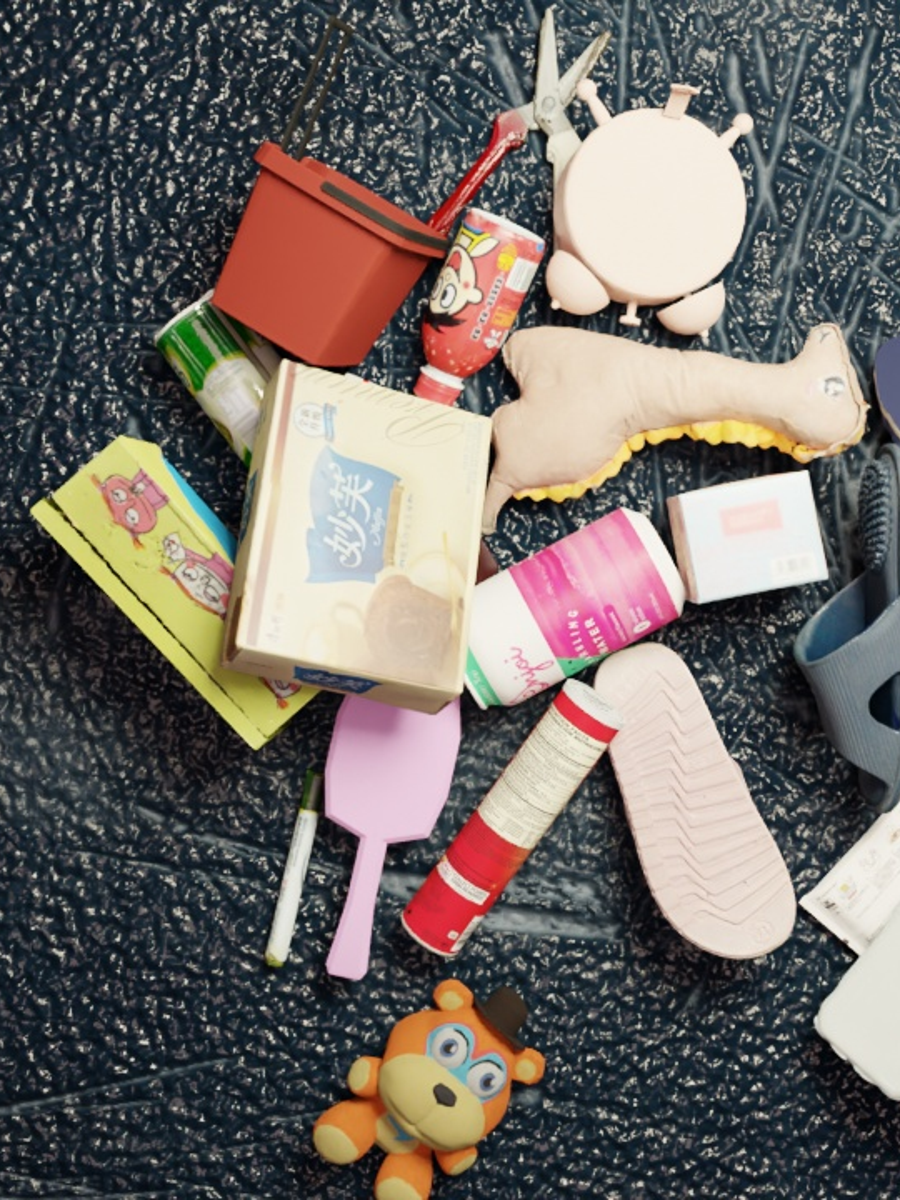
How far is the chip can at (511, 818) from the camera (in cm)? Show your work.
Opposite edges: (599, 695), (422, 947)
True span across the view ≈ 22.1 cm
Span in the image = √((599 − 422)² + (947 − 695)²) = 308 px
Focal length ≈ 1530 px
Depth = focal length × true span ÷ span in the image = 1530 × 22.1 ÷ 308 = 109.8 cm
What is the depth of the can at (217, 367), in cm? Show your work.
Opposite edges: (156, 334), (250, 460)
True span across the view ≈ 11.1 cm
Span in the image = √((250 − 156)² + (460 − 334)²) = 157 px
Depth = focal length × true span ÷ span in the image = 1530 × 11.1 ÷ 157 = 108.2 cm
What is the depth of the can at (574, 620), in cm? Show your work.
Opposite edges: (465, 683), (677, 570)
True span across the view ≈ 17.1 cm
Span in the image = √((677 − 465)² + (683 − 570)²) = 240 px
Depth = focal length × true span ÷ span in the image = 1530 × 17.1 ÷ 240 = 109.0 cm
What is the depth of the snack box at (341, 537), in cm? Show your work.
Opposite edges: (386, 386), (339, 692)
True span across the view ≈ 20.6 cm
Span in the image = √((386 − 339)² + (692 − 386)²) = 310 px
Depth = focal length × true span ÷ span in the image = 1530 × 20.6 ÷ 310 = 101.7 cm
